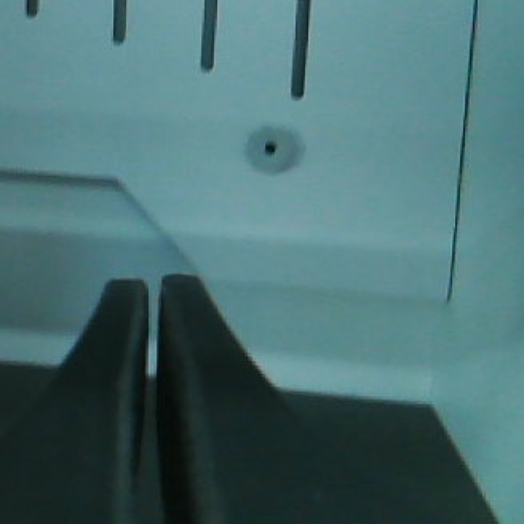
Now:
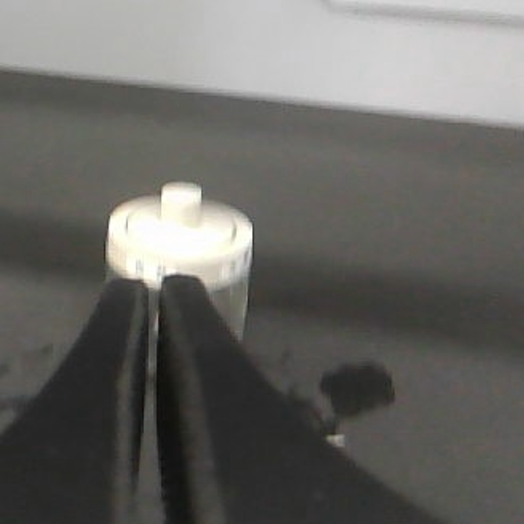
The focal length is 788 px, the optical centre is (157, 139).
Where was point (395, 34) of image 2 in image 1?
[270, 308]
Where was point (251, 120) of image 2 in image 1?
hidden
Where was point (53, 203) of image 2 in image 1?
out of view
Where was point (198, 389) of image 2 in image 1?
on the gripper
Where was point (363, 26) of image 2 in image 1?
[238, 300]
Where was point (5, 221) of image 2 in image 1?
out of view
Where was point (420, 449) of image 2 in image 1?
out of view
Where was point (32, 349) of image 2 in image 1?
out of view
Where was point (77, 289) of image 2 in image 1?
out of view
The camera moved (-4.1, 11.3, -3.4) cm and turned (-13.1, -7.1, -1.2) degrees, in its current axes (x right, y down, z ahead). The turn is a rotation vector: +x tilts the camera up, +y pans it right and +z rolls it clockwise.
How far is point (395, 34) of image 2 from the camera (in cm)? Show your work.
Same point in image 1: (270, 308)
Lens distortion: small
Corrected for the turn = (270, 308) rotated by (13.1, 7.1, 1.2) degrees = (367, 130)
Parallax in y = 130 - 34 = 96 px
Pixels from centre = 130 - 139 = -9 px
Depth = (focal length × move down - pixels from centre × move ahead) / parallax = (788 × 11.3 - (-9) × (-3.4)) / 96 = (8904.4 - 30.6) / 96 = 8873.8 / 96 = 92.4 cm
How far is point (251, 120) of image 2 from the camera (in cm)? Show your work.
Same point in image 1: hidden, so can't triangulate
Depth ≈ 89.7 cm
